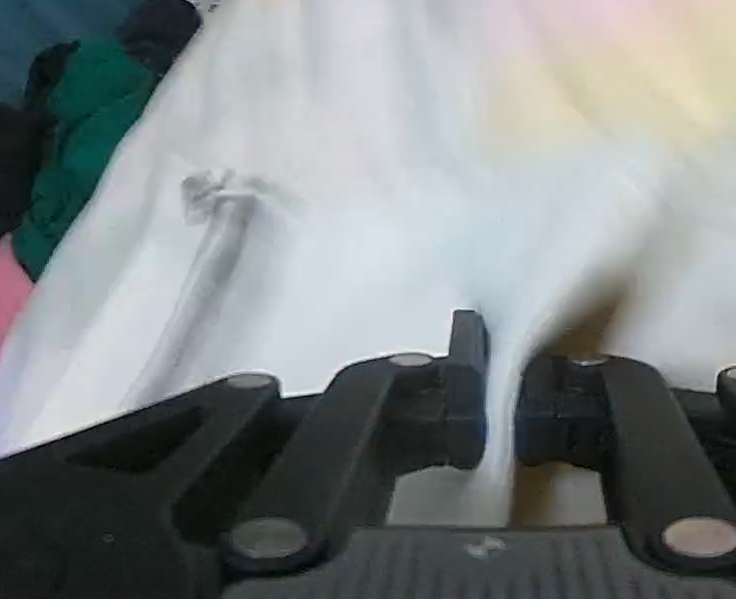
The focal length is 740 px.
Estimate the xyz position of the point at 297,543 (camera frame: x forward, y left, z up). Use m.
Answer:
(0.061, 0.006, -0.021)

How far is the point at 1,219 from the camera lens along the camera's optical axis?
0.999 meters

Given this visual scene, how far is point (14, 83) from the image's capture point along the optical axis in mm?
1227

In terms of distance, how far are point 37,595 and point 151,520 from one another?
1.3 cm

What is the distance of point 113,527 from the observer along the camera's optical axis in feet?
0.204

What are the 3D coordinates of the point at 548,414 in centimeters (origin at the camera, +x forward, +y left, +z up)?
(9.4, -2.3, -1.5)

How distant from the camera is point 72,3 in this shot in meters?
1.234

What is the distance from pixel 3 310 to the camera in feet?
3.047

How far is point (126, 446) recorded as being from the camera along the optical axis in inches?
3.09

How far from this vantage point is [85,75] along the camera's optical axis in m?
0.940

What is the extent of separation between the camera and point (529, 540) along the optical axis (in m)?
0.062
